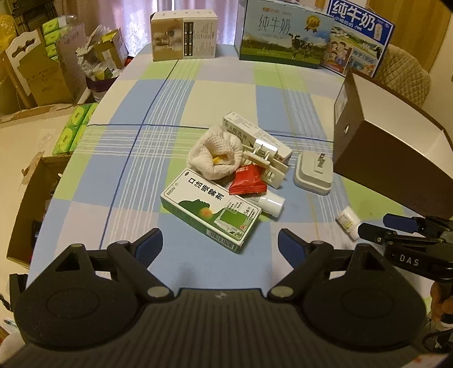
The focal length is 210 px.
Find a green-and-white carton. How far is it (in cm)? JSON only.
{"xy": [225, 217], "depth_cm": 24.2}
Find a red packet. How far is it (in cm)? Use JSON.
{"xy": [247, 180], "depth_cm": 26.3}
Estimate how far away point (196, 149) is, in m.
0.26
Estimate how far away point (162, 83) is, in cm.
45.2
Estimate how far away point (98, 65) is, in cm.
82.5
